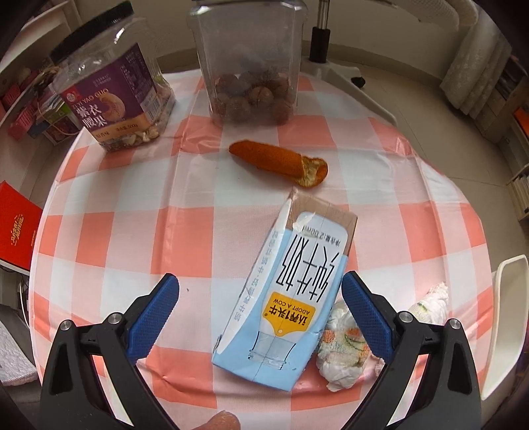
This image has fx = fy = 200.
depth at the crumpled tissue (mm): 94
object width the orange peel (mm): 22
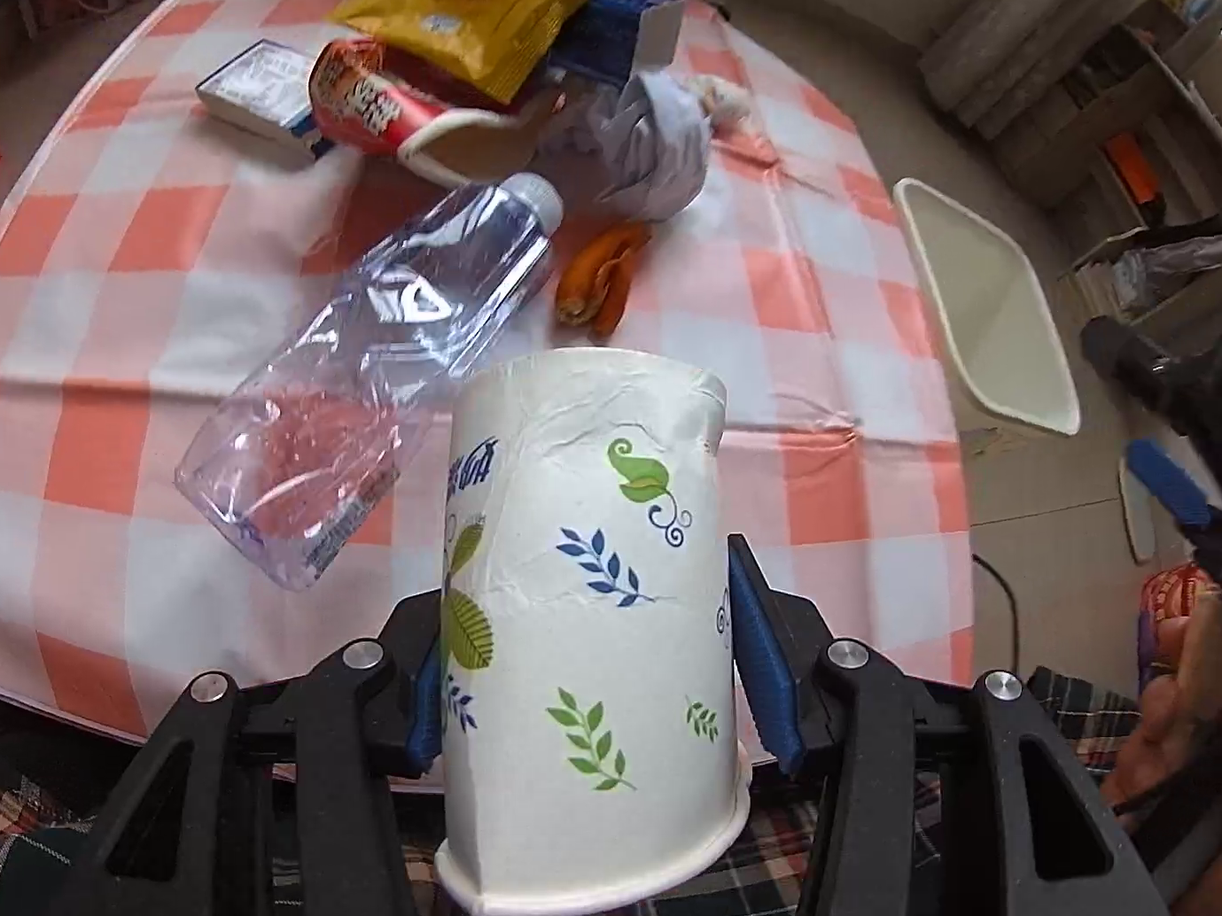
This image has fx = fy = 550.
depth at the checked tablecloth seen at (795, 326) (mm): 283
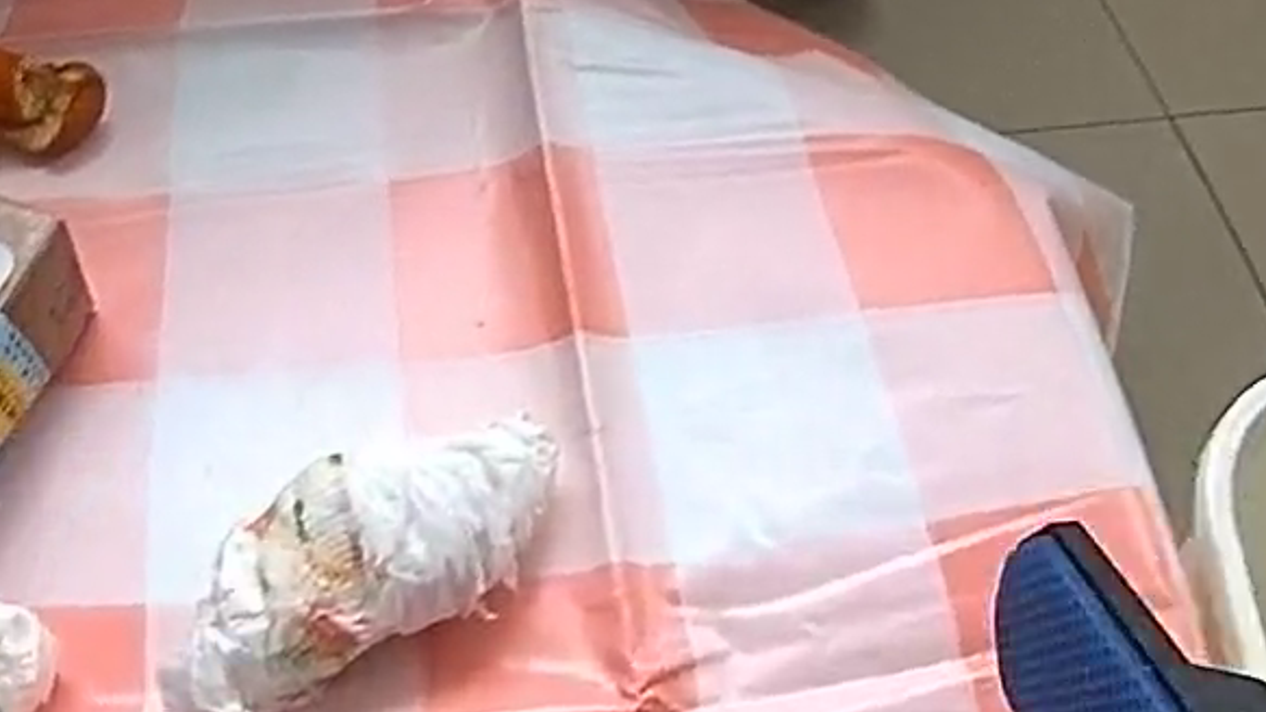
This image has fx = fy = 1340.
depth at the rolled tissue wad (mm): 243
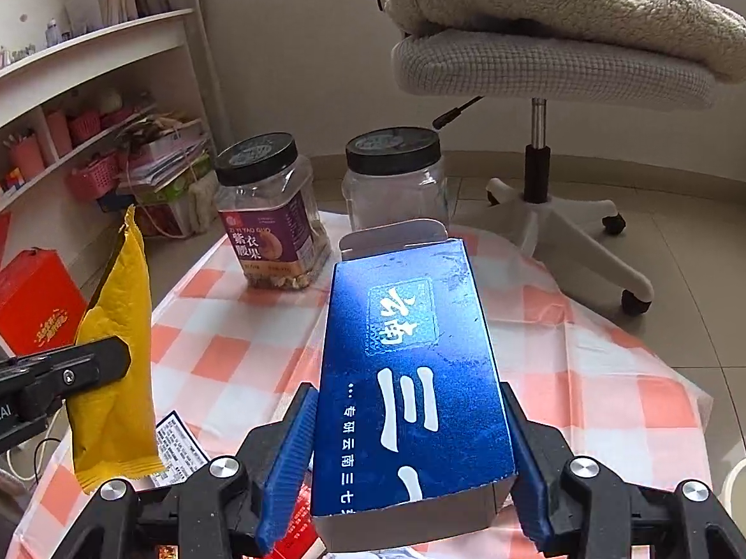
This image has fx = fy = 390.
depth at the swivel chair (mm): 357
